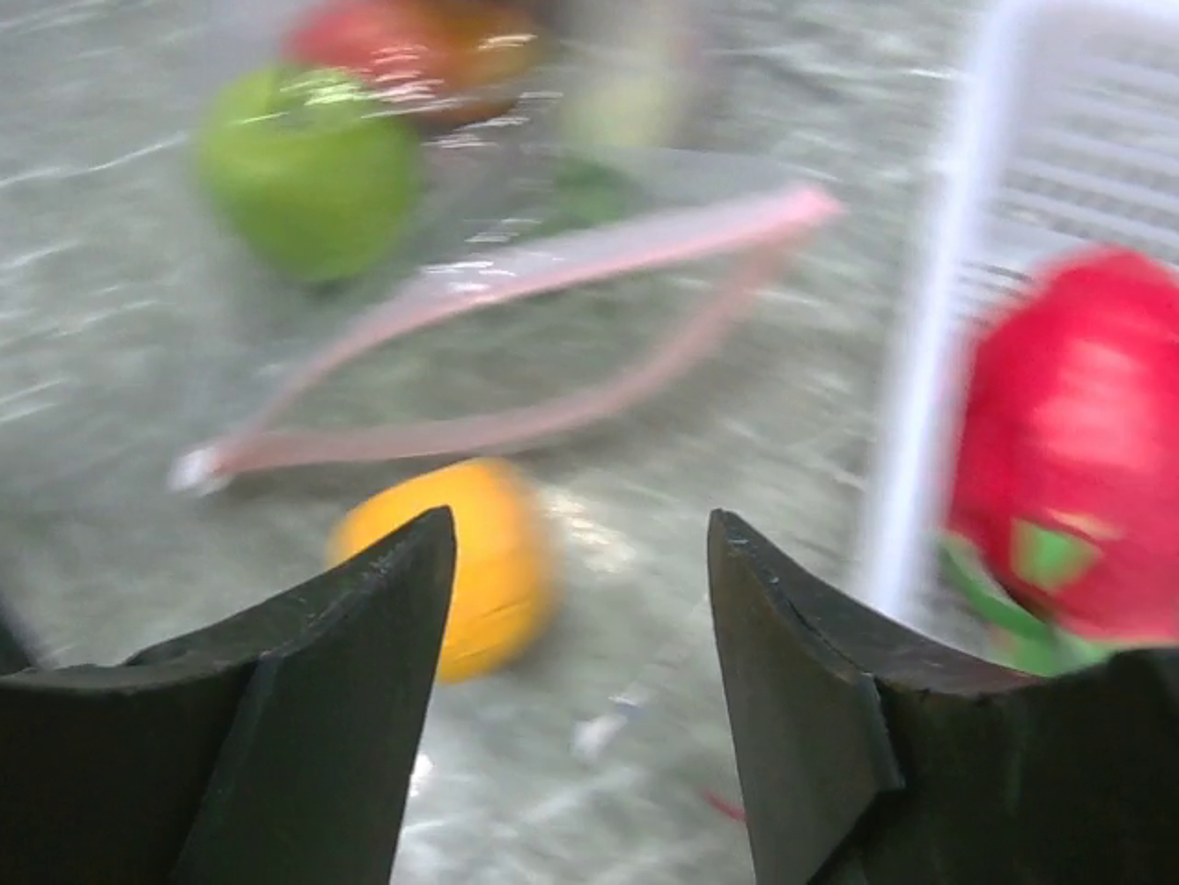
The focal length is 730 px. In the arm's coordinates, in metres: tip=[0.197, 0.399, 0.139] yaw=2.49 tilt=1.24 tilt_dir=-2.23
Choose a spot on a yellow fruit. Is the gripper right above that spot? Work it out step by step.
Yellow fruit: pixel (505, 598)
Spot straight below the gripper: (593, 613)
Error right in the image ≈ -0.027 m
Error up in the image ≈ -0.001 m
Image right, in the arm's axes = (cos(yaw), sin(yaw)) = (cos(2.49), sin(2.49)) = (-0.795, 0.606)
Image up, in the arm's axes = (-sin(yaw), cos(yaw)) = (-0.606, -0.795)
Move = error right × image right + error up × image up = -0.027 × (-0.795, 0.606) + (-0.001) × (-0.606, -0.795) = (0.022, -0.016) m
Goal = tip + move = (0.197, 0.399) + (0.022, -0.016) = (0.219, 0.383) m
Distance to move = √(0.022² + (-0.016)²) = 0.027 m
Lined up (within 0.02 m)? 0.027 ≥ 0.02, so no
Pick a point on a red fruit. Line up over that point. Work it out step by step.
Red fruit: pixel (1065, 480)
Spot straight below the gripper: (593, 613)
Error right in the image ≈ 0.132 m
Error up in the image ≈ 0.024 m
Image right, in the arm's axes = (cos(yaw), sin(yaw)) = (cos(2.49), sin(2.49)) = (-0.795, 0.606)
Image up, in the arm's axes = (-sin(yaw), cos(yaw)) = (-0.606, -0.795)
Move = error right × image right + error up × image up = 0.132 × (-0.795, 0.606) + 0.024 × (-0.606, -0.795) = (-0.119, 0.061) m
Goal = tip + move = (0.197, 0.399) + (-0.119, 0.061) = (0.078, 0.460) m
Distance to move = √((-0.119)² + 0.061²) = 0.134 m
Already lined up (within 0.02 m)? 0.134 ≥ 0.02, so no
